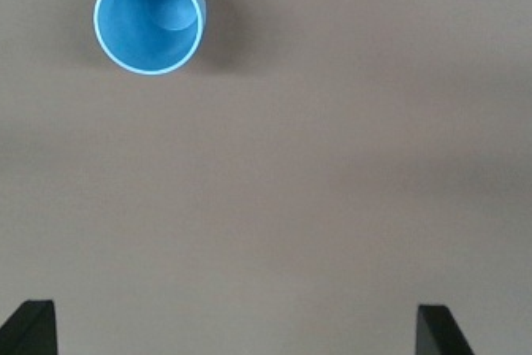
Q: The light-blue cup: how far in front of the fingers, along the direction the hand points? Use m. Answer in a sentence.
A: The light-blue cup is 0.386m ahead.
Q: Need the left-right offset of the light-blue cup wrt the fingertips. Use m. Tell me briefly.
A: Roughly 0.102m left for the light-blue cup.
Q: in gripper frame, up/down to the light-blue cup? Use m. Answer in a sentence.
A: Nudge it 0.087m up.
